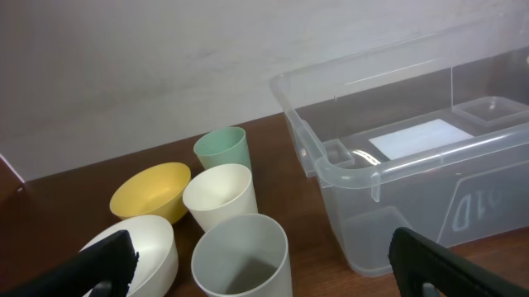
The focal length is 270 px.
how far do the fingers have to go forward to get to the mint cup located at (226, 141)

11.5 inches

From the tips of the fingers, how far is it to the white bowl located at (150, 228)?

10.9 inches

Give the horizontal offset in the image from the fingertips to the yellow bowl located at (147, 195).

7.5 inches to the left

